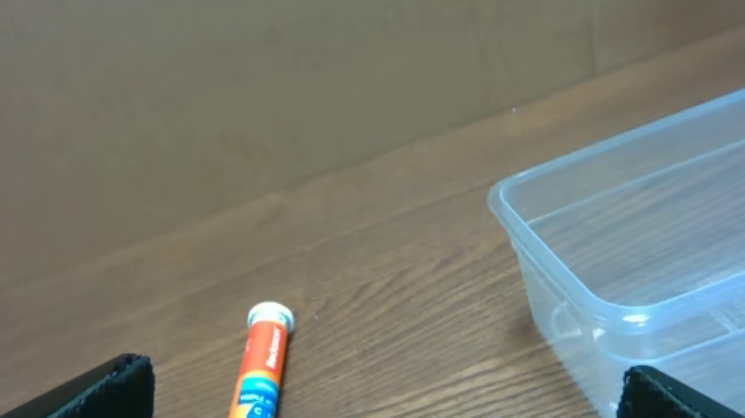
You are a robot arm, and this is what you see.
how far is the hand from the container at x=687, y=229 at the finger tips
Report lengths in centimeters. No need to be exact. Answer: 34 centimeters
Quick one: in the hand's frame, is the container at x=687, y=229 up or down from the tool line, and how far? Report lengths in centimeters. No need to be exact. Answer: down by 9 centimeters
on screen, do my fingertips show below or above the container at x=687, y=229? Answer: below
